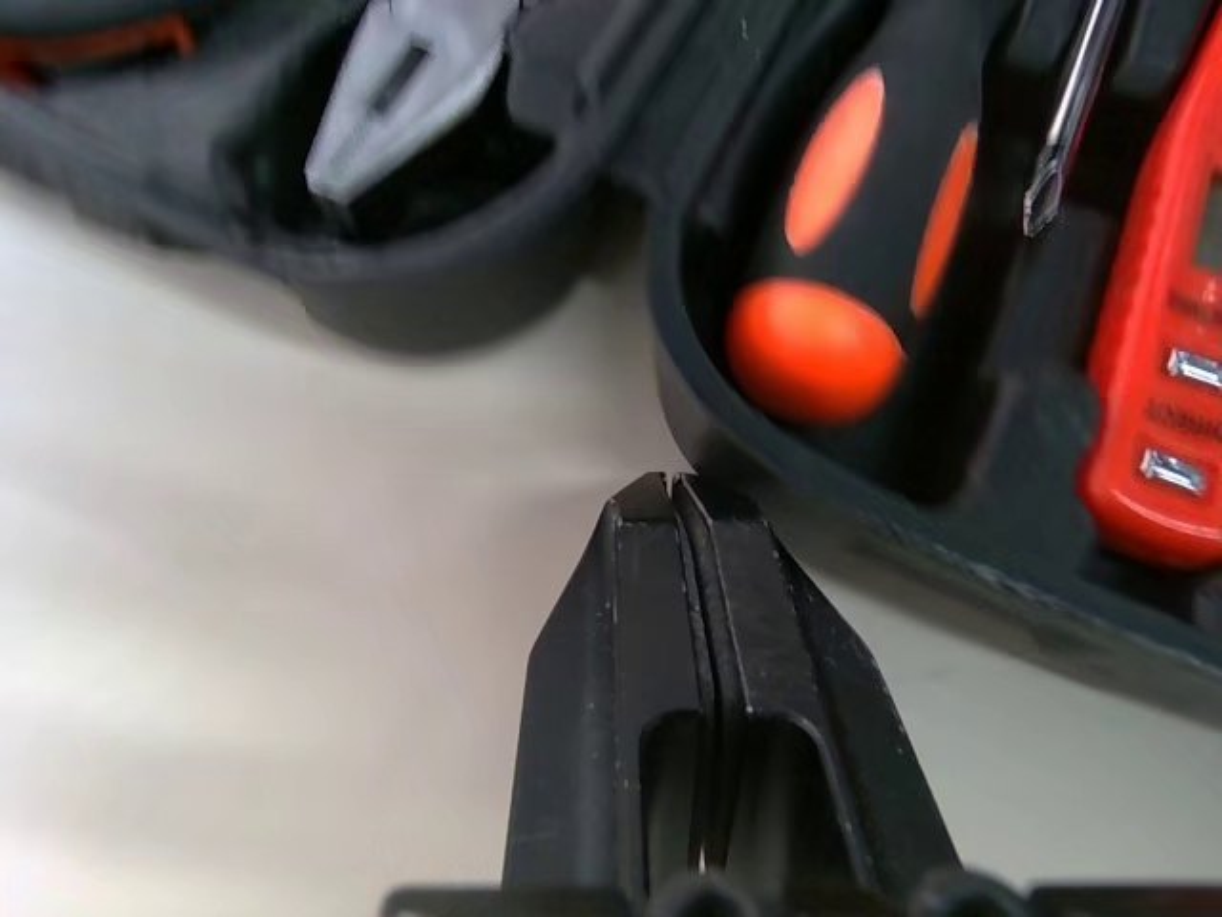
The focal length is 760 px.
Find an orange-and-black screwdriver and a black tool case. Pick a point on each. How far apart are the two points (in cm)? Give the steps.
Orange-and-black screwdriver: pixel (860, 237), depth ~ 9.1 cm
Black tool case: pixel (673, 104), depth ~ 9.8 cm
Offset in the image plane ~ 3.0 cm
Depth offset = 9.8 - 9.1 = 0.7 cm
Total distance = sqrt(offset in the image plane**2 + depth offset**2) = sqrt(3.0**2 + 0.7**2) = 3.1 cm
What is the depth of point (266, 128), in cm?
9.8
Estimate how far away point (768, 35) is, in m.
0.098
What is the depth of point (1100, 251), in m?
0.100
